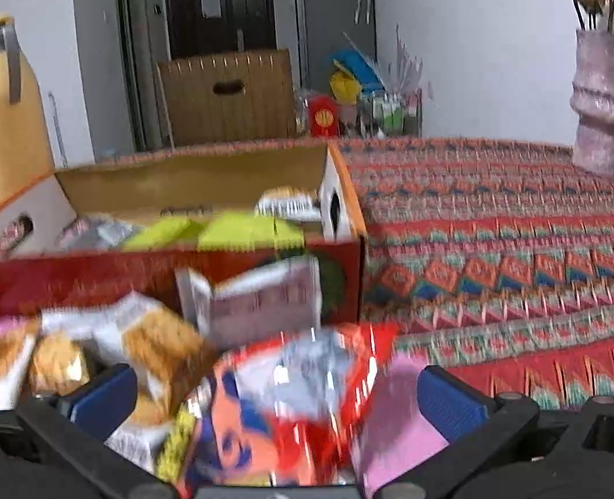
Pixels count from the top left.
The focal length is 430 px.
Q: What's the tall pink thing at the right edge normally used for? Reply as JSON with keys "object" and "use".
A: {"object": "vase", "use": "holding flowers or stems"}
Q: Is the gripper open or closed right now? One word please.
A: Open
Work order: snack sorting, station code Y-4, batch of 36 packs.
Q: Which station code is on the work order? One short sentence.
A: The station code is Y-4.
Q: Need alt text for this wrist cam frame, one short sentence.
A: A gripper reaches toward wrapped snacks in front of an open box on a patterned tablecloth.
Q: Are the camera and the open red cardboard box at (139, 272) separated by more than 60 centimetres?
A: Nope.
